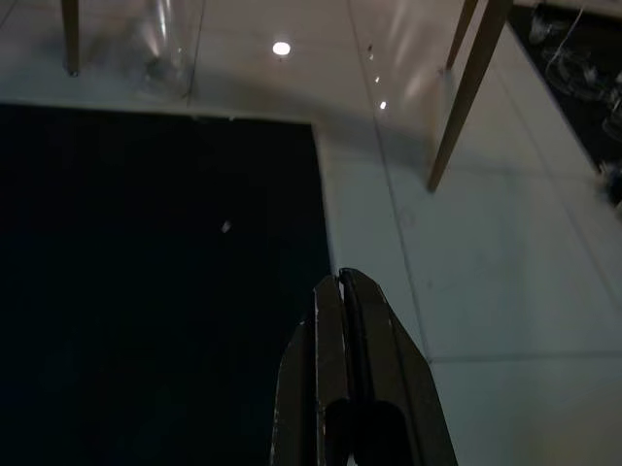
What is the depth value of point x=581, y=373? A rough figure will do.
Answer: ~86cm.
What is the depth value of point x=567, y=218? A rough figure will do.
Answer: ~109cm.
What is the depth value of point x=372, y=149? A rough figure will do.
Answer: ~111cm.
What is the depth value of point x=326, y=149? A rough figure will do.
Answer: ~108cm.
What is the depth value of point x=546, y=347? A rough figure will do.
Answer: ~88cm.
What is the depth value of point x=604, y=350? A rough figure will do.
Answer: ~89cm.
